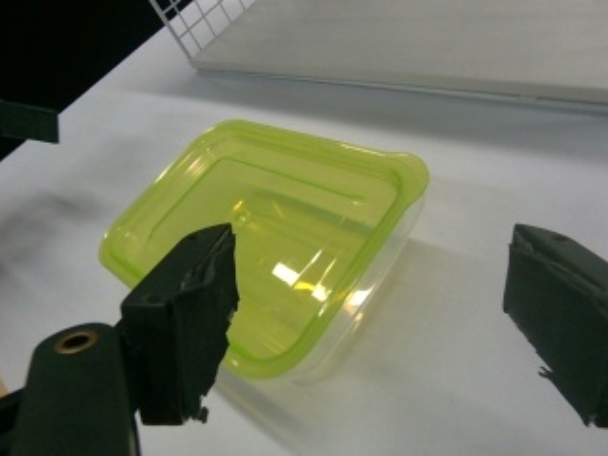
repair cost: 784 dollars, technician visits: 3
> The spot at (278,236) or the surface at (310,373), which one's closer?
The surface at (310,373).
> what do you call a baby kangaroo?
a joey
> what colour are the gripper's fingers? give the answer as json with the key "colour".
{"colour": "black"}
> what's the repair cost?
the repair cost is 784 dollars.
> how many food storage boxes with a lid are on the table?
there is one food storage box with a lid.
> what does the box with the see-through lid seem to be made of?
it seems to be made of plastic.
